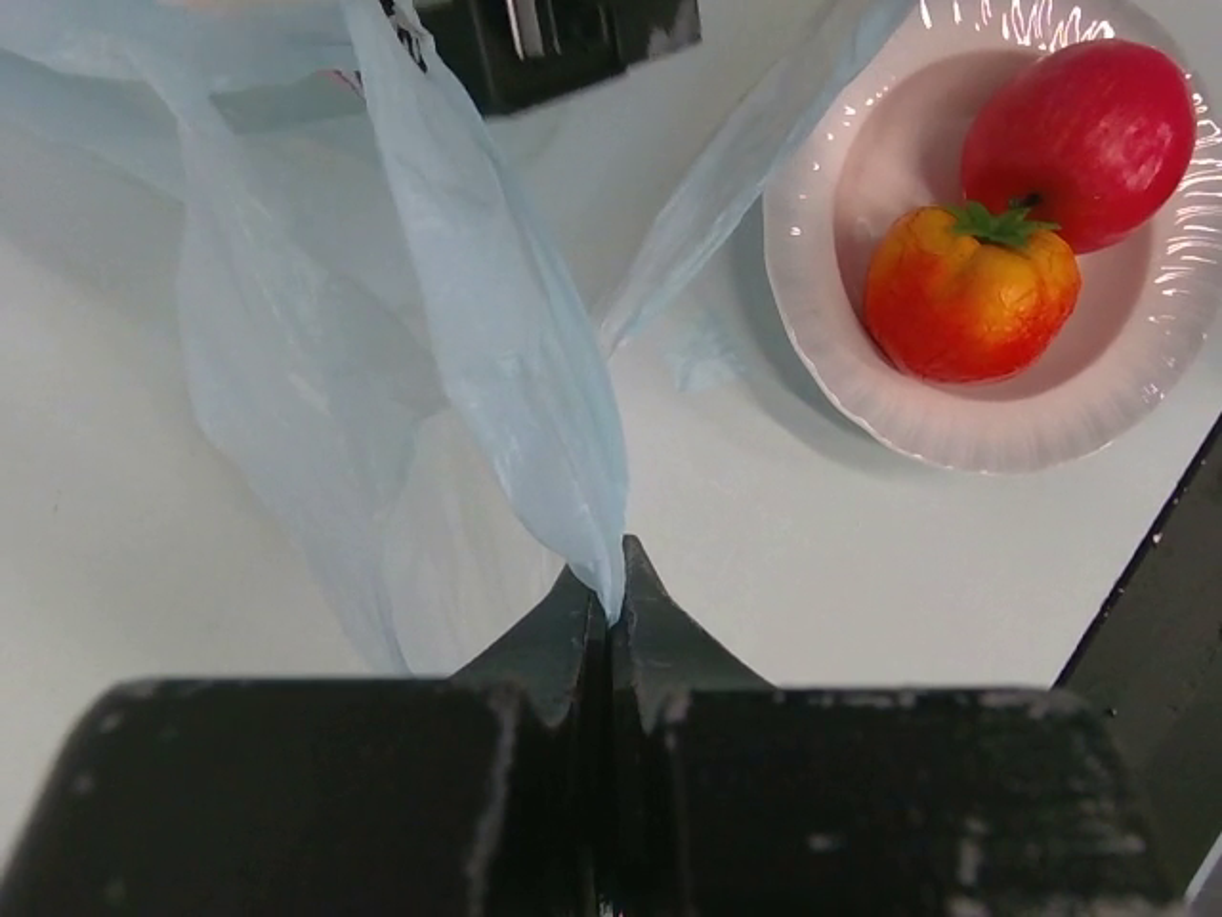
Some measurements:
Q: Trimming the picture strip by strip from its bottom, does the plain smooth red fruit at [1079, 119] survive longer than the orange-red round fruit at [969, 295]?
A: yes
Q: Suppose the lens faces north horizontally: is the orange-red round fruit at [969, 295] more to the west or east of the image centre?
A: east
Q: Splitting the image down the middle and listing items per half, on which half's list, left or right, does the plain smooth red fruit at [1079, 119] appear?
A: right
